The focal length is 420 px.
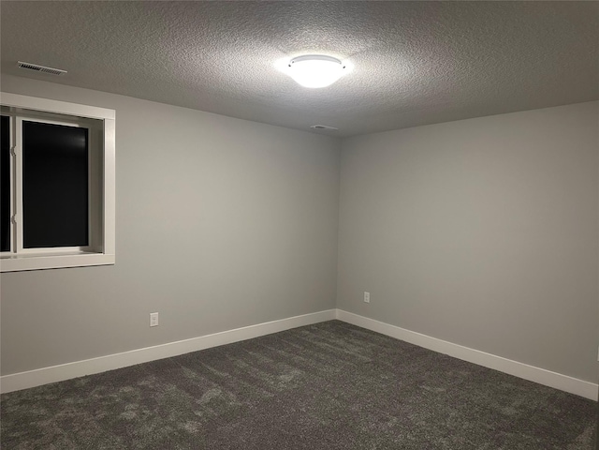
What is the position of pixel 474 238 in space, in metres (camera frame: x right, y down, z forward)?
(1.68, 0.13, 4.02)

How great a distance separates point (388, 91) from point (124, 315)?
2887 millimetres

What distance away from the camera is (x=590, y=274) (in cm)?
330

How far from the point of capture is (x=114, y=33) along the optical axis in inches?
87.0

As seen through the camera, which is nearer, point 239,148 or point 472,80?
point 472,80

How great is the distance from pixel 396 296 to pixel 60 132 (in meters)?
3.66

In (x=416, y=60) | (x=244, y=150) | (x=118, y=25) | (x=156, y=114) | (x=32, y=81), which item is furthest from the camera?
(x=244, y=150)

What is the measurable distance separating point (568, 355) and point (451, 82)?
240cm

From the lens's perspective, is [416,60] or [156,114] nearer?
[416,60]

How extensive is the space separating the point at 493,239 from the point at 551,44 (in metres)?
2.07

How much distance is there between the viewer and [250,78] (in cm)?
292

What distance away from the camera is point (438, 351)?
4.29 metres

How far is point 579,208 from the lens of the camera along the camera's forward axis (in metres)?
3.35

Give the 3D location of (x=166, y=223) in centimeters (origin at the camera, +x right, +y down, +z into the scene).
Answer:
(-124, -1, 389)

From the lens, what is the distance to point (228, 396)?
3148 millimetres

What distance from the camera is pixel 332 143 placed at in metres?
5.27

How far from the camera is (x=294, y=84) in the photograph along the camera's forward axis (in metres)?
3.05

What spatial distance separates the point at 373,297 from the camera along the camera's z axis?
4965 mm

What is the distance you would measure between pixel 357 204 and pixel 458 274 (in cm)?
151

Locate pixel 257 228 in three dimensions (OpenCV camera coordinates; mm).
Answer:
(-457, 36, 4609)

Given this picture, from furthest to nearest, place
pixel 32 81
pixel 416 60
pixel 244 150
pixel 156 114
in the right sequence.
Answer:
pixel 244 150, pixel 156 114, pixel 32 81, pixel 416 60

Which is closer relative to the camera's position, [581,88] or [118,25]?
[118,25]

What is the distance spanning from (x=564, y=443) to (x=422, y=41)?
2586 millimetres
